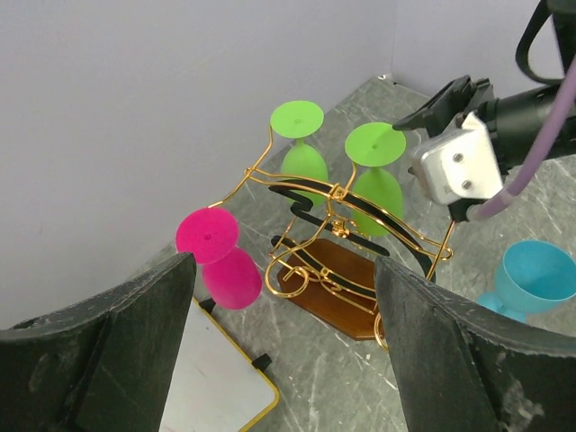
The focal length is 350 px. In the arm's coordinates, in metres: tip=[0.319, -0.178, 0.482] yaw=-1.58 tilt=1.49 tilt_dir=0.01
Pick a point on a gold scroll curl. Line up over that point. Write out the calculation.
Gold scroll curl: pixel (335, 197)
Going straight down, the gripper lands at: (341, 412)
Offset right in the image ≈ 0.019 m
Offset up in the image ≈ 0.175 m
Image right, in the arm's axes = (cos(yaw), sin(yaw)) = (cos(-1.58), sin(-1.58)) = (-0.009, -1.000)
Image up, in the arm's axes = (-sin(yaw), cos(yaw)) = (1.000, -0.009)
Move = offset right · image right + offset up · image up = 0.019 · (-0.009, -1.000) + 0.175 · (1.000, -0.009) = (0.175, -0.021) m
New position = tip + move = (0.319, -0.178) + (0.175, -0.021) = (0.494, -0.199) m
Length of the move = √(0.175² + (-0.021)²) = 0.176 m
Already lined up (within 0.02 m)? 0.176 ≥ 0.02, so no
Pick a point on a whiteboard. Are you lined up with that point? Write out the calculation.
Whiteboard: pixel (219, 393)
Going straight down, the gripper lands at: (341, 412)
Offset right in the image ≈ -0.170 m
Offset up in the image ≈ 0.015 m
Image right, in the arm's axes = (cos(yaw), sin(yaw)) = (cos(-1.58), sin(-1.58)) = (-0.009, -1.000)
Image up, in the arm's axes = (-sin(yaw), cos(yaw)) = (1.000, -0.009)
Move = offset right · image right + offset up · image up = -0.170 · (-0.009, -1.000) + 0.015 · (1.000, -0.009) = (0.017, 0.170) m
New position = tip + move = (0.319, -0.178) + (0.017, 0.170) = (0.336, -0.008) m
Length of the move = √(0.017² + 0.170²) = 0.171 m
Lined up (within 0.02 m)? 0.171 ≥ 0.02, so no
